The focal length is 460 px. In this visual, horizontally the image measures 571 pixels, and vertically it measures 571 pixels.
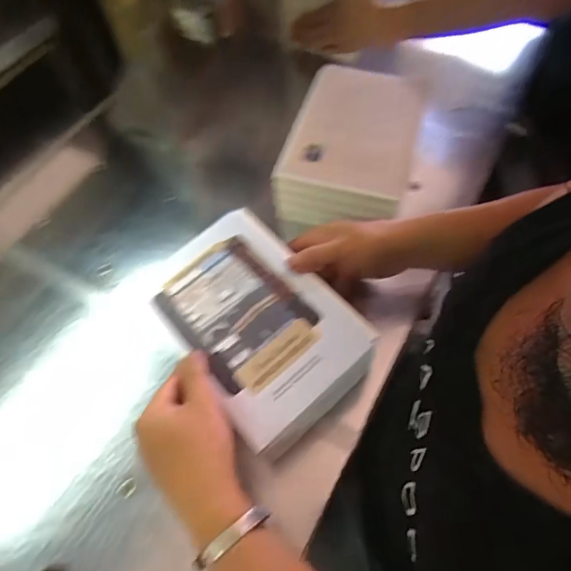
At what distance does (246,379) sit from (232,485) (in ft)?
0.32

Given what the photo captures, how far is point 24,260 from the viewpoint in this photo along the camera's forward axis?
61.6 centimetres

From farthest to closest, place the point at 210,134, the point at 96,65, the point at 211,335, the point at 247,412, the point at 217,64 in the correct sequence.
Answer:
1. the point at 96,65
2. the point at 210,134
3. the point at 217,64
4. the point at 211,335
5. the point at 247,412

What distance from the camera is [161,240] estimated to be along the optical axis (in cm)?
79.9

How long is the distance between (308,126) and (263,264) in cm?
20.5

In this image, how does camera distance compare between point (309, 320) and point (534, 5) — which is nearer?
point (309, 320)

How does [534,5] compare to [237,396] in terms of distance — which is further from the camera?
[534,5]

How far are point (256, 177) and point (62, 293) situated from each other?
0.37 meters

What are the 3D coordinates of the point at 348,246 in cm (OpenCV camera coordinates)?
(6.3, -3.9, 45.3)

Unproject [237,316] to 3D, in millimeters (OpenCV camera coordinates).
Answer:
(-47, 31, 452)

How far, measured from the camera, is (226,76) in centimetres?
64.9

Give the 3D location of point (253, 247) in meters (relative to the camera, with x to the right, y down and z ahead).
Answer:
(-0.034, -0.040, 0.483)

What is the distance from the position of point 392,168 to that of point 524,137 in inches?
13.49

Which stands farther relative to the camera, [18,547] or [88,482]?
[18,547]

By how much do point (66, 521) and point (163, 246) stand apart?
46.6cm

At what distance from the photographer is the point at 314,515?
1.483 feet

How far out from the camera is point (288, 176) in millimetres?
535

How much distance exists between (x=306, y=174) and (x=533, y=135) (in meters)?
0.45

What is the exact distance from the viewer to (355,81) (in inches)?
24.37

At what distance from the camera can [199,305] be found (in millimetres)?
460

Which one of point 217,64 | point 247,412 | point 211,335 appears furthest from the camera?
point 217,64

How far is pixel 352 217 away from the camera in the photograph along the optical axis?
0.57 meters

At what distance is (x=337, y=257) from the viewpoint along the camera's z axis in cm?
45.6
